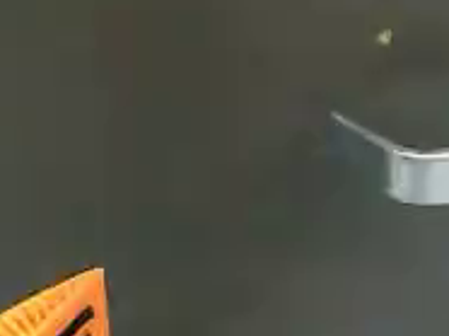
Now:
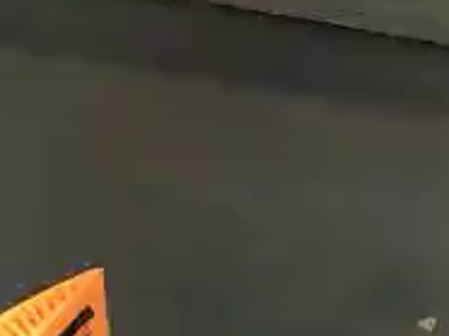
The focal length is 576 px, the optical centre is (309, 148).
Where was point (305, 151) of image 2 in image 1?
out of view
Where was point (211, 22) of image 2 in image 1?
out of view
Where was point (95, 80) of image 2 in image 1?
out of view
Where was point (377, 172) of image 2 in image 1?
out of view
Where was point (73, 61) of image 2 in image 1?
out of view
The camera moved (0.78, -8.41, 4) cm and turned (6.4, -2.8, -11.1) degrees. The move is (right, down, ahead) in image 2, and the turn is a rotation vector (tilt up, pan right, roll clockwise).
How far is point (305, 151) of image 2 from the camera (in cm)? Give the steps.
Same point in image 1: out of view, so can't triangulate
Depth by eye ≈ 19.7 cm
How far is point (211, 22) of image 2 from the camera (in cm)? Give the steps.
Same point in image 1: out of view, so can't triangulate
Depth by eye ≈ 18.0 cm
